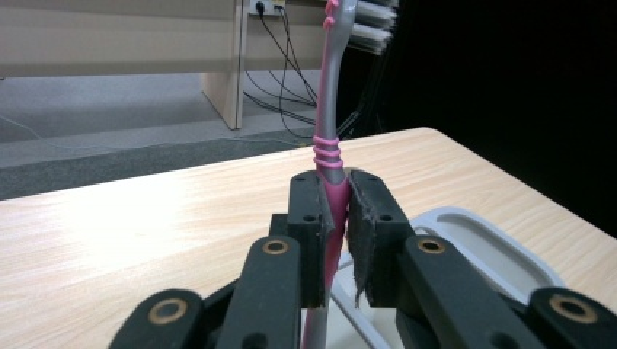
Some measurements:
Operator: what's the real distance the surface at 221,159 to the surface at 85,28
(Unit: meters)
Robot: 0.717 meters
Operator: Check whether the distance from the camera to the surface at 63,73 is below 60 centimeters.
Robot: Nope
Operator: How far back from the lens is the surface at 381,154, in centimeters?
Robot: 47.2 centimeters
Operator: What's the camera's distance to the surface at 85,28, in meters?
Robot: 1.154 meters
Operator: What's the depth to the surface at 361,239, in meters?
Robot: 0.086 meters
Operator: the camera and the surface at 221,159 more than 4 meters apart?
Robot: Nope
